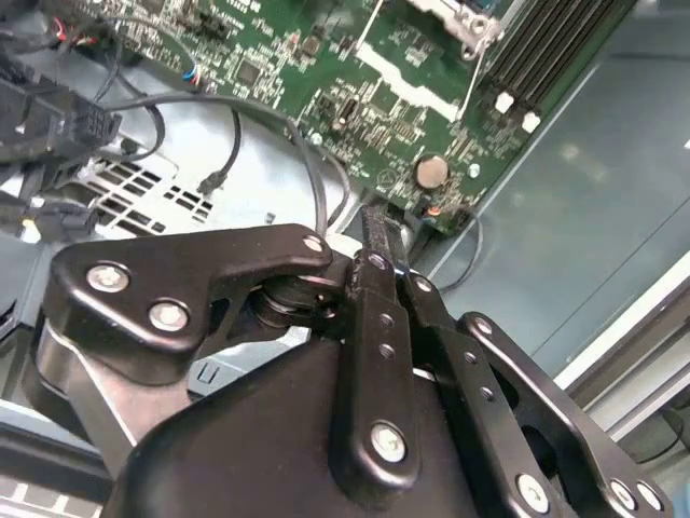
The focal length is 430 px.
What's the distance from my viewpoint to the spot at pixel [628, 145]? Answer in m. Around 0.194m.
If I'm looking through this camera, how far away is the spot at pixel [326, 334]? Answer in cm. Around 11.3cm.
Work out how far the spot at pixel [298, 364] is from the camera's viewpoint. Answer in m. Around 0.078m.
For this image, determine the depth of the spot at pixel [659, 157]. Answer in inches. Around 6.9in.
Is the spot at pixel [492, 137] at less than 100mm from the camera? No.
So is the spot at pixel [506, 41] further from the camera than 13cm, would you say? Yes.
